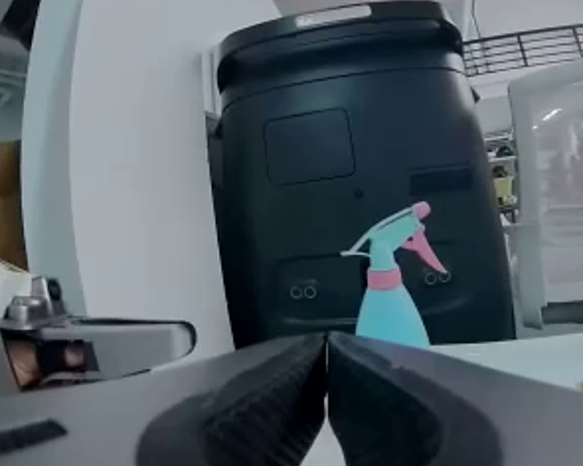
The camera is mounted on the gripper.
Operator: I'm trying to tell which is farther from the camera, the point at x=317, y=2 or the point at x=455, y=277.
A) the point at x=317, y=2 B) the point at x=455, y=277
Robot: A) the point at x=317, y=2
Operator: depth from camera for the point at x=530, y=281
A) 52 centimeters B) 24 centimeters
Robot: A) 52 centimeters
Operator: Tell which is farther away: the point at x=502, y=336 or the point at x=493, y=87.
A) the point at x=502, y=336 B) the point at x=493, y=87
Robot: B) the point at x=493, y=87
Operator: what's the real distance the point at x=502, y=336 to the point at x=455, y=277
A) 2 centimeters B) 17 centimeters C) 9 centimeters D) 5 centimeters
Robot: B) 17 centimeters
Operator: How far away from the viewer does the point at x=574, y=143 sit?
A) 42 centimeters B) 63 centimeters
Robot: A) 42 centimeters
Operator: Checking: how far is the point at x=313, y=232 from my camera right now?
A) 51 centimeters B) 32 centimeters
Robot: A) 51 centimeters
